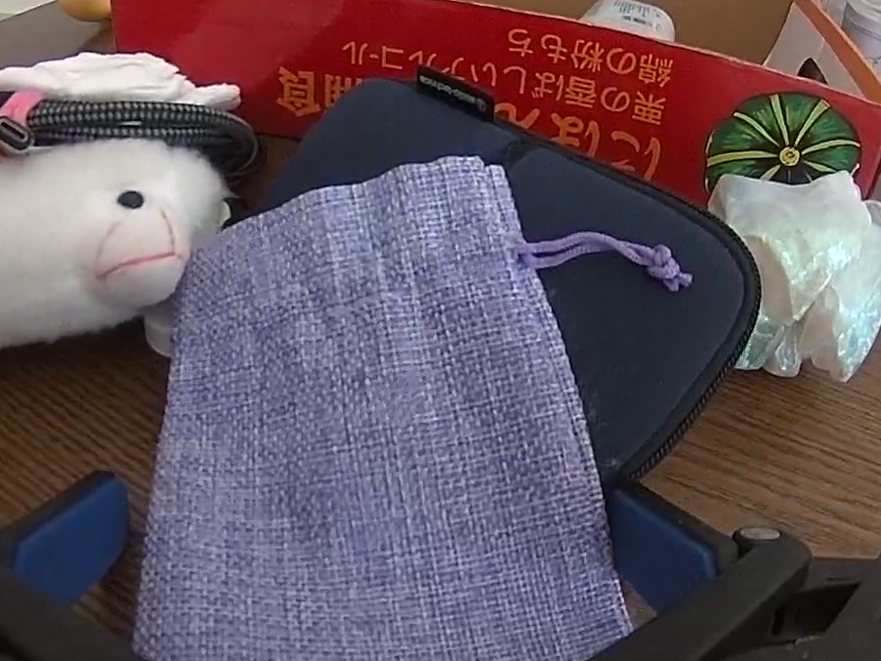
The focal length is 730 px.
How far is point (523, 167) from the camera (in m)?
0.177
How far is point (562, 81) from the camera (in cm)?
24.5
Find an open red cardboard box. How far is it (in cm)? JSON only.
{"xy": [505, 78], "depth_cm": 25.3}
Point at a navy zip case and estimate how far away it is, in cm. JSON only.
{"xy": [643, 293], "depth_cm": 14.7}
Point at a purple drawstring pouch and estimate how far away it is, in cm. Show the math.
Position in the image: (368, 430)
Edge pixels: (160, 428), (587, 428)
Apparent size = 587 − 160 = 427 px
Actual size ≈ 8.6 cm
Depth = focal length × actual size / apparent size = 730 × 8.6 / 427 = 14.7 cm
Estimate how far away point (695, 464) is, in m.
0.173
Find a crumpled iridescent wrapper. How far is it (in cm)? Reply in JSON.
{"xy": [807, 274], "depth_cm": 16.2}
